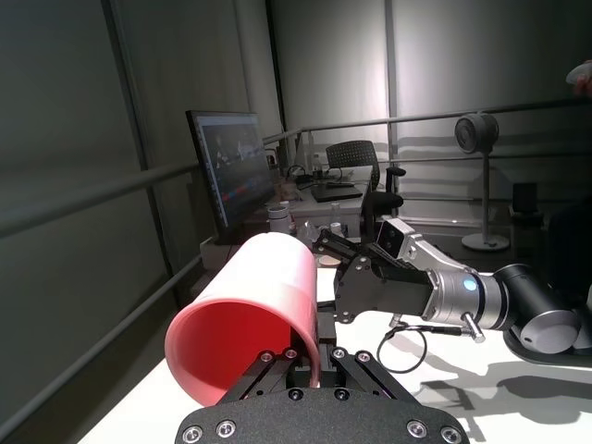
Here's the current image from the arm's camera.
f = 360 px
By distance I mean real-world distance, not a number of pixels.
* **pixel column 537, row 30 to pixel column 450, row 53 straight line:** 0.6 metres.
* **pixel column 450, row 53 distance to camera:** 2.8 metres.
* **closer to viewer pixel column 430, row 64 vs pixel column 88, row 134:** Pixel column 88, row 134.
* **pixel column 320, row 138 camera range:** 3.3 metres.
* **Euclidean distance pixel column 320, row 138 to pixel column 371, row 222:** 1.1 metres.
